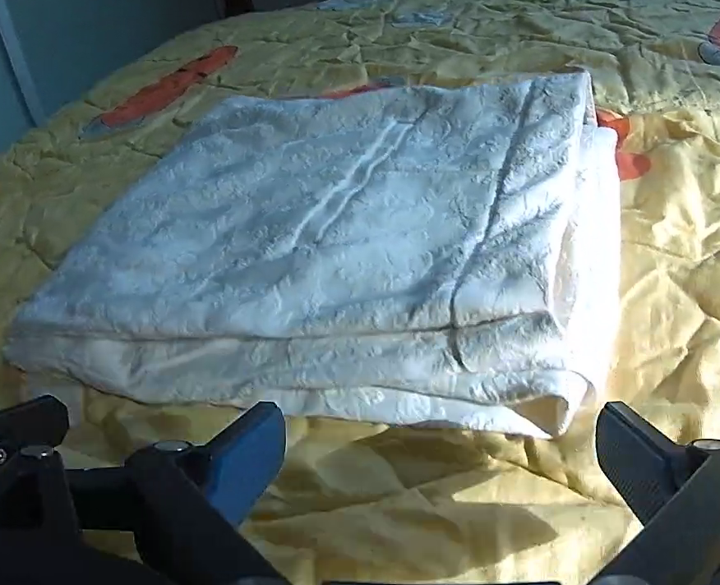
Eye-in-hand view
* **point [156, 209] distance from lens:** 32.6 centimetres
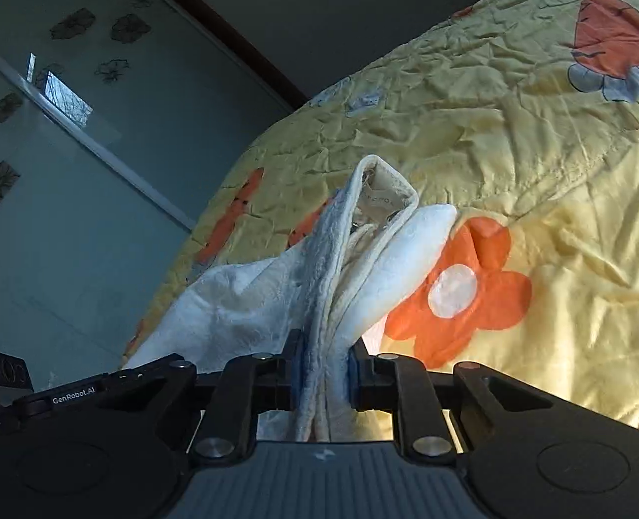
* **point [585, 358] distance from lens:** 12.7 centimetres
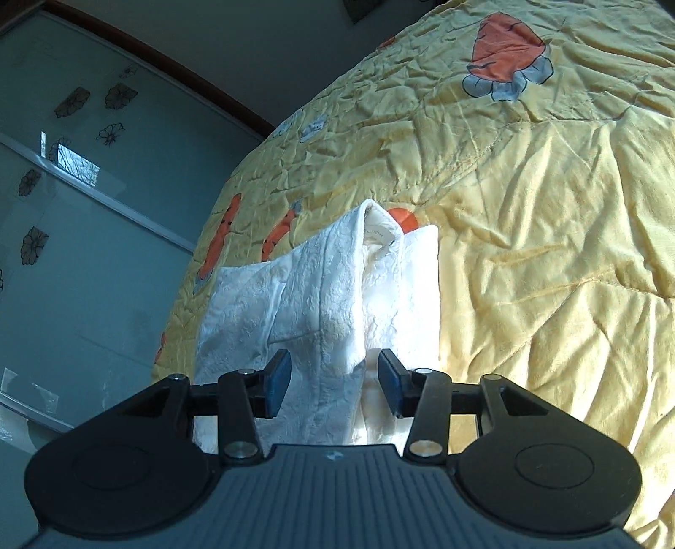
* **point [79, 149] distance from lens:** 83.7 centimetres
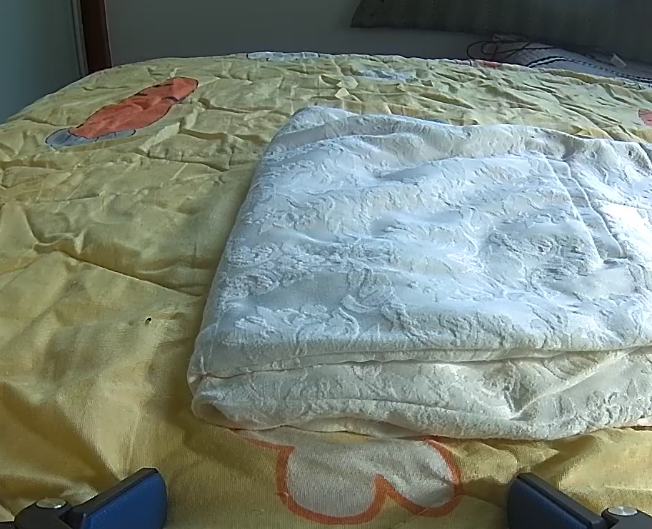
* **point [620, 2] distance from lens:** 127.1 centimetres
